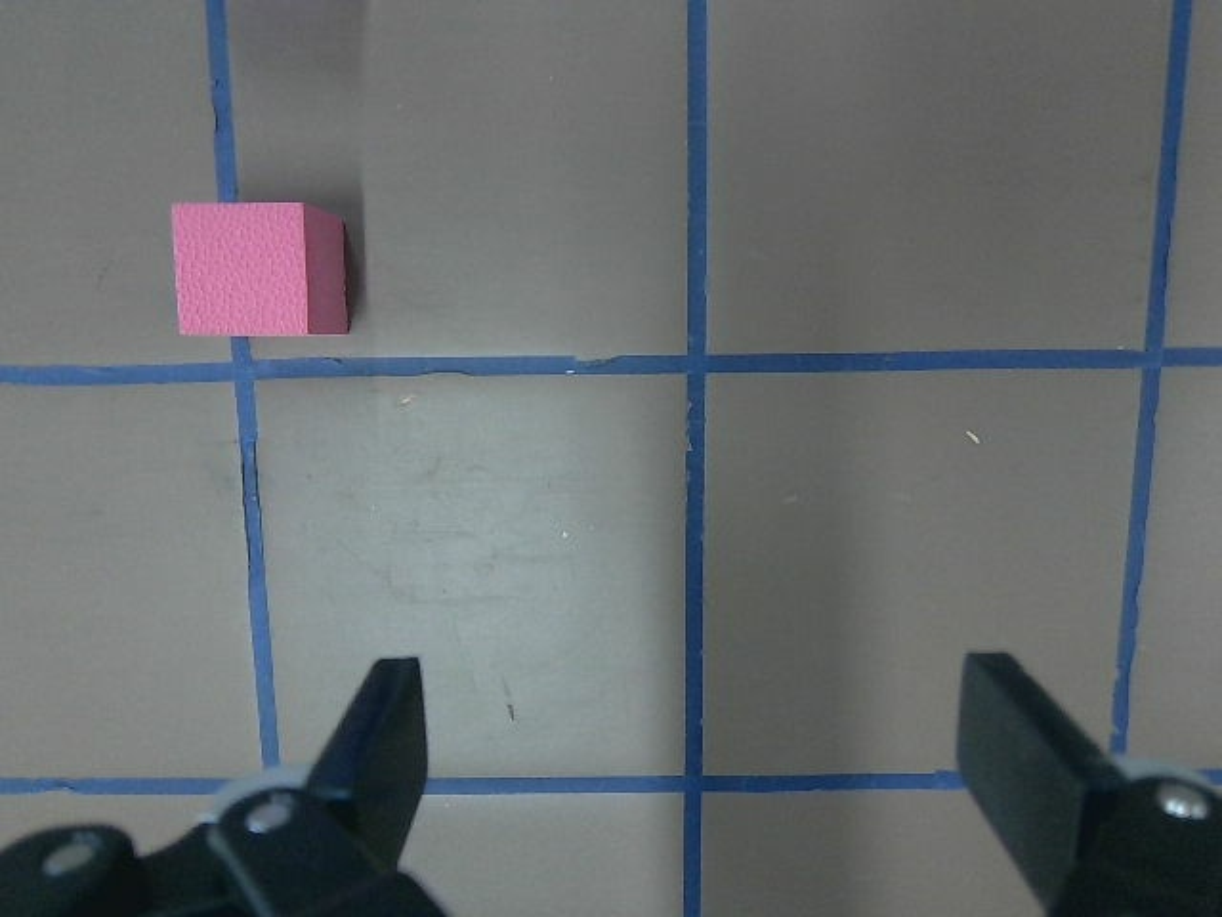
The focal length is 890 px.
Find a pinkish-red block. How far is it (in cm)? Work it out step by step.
Location: (256, 266)
Opposite edges: (176, 269), (342, 269)
Span in pixels = 342 − 176 = 166 px
Actual span ≈ 7.5 cm
Depth = focal length × actual span ÷ span in pixels = 890 × 7.5 ÷ 166 = 40.2 cm
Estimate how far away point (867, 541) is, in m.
0.486
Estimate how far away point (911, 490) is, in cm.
48.2
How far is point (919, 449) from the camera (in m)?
0.478
